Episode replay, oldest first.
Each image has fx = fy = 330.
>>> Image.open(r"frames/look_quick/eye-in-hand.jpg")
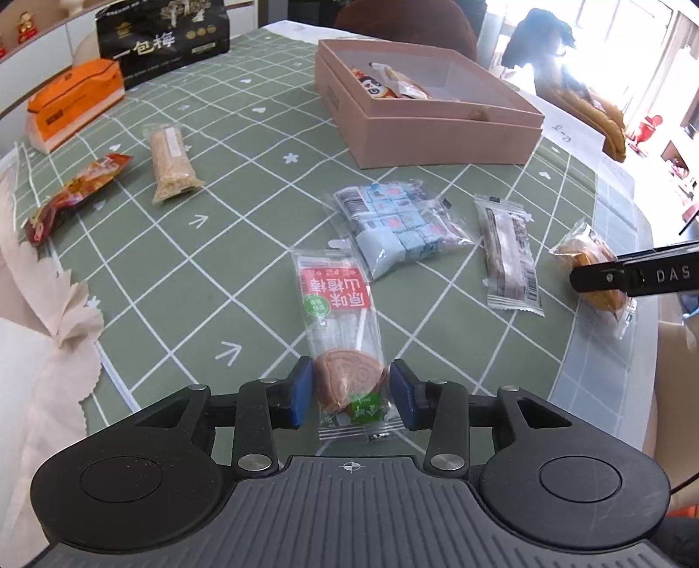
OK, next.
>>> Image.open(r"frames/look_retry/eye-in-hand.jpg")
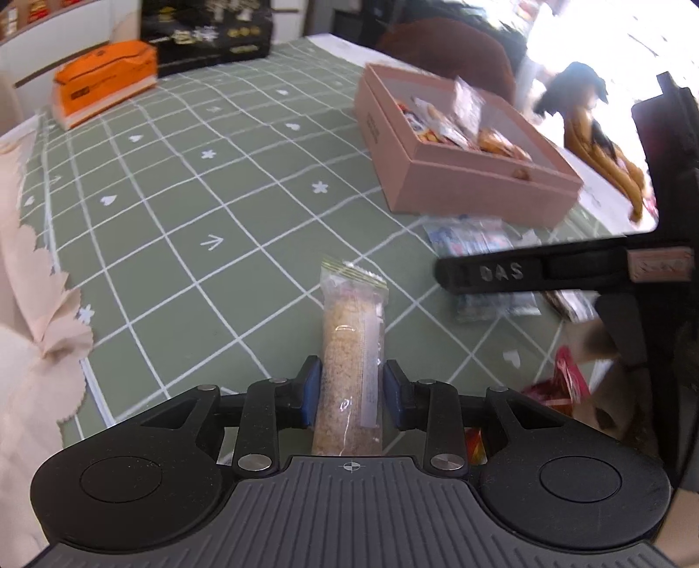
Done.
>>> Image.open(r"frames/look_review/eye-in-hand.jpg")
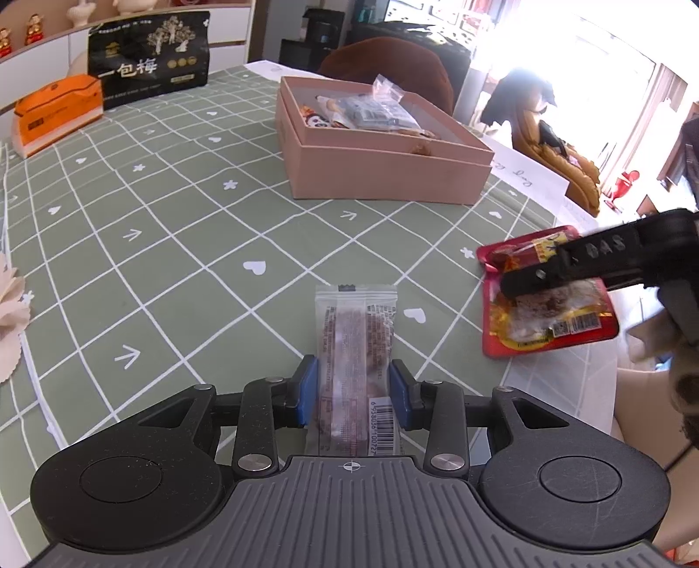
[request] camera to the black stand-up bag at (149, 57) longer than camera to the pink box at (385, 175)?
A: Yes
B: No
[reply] A: Yes
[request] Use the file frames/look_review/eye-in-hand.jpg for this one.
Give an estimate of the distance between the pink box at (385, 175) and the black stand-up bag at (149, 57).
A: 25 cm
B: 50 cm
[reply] B: 50 cm
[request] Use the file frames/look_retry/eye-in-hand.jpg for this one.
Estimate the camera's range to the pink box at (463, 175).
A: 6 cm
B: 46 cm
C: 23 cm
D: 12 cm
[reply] C: 23 cm
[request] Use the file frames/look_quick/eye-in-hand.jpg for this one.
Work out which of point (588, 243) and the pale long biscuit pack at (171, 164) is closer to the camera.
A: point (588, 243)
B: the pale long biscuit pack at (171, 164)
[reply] A: point (588, 243)
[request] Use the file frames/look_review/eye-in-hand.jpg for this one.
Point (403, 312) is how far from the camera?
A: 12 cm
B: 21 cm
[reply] B: 21 cm
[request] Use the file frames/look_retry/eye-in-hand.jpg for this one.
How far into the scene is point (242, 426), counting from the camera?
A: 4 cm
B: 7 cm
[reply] B: 7 cm
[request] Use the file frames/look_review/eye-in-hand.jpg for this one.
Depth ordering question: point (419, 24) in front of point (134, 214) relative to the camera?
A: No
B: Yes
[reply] A: No
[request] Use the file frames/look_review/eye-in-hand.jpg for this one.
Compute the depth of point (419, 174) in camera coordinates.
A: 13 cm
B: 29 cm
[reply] B: 29 cm
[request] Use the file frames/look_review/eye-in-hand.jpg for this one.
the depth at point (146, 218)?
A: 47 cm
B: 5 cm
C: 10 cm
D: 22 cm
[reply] D: 22 cm
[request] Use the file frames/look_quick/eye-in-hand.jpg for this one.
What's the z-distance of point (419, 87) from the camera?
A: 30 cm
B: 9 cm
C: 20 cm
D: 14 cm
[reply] A: 30 cm
